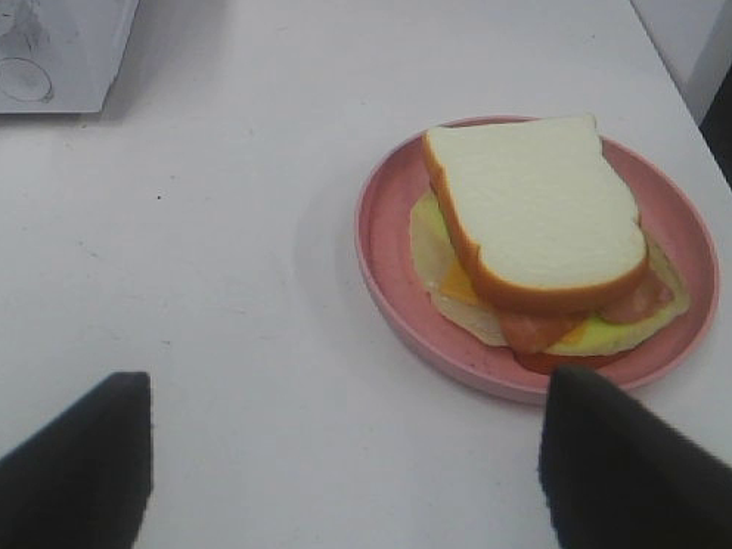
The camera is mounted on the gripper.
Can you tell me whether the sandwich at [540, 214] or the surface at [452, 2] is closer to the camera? The sandwich at [540, 214].
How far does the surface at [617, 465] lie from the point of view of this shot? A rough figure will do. 10 centimetres.
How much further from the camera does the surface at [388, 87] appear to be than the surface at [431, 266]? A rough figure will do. 13 centimetres.
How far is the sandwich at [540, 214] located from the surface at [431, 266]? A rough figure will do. 7 centimetres.
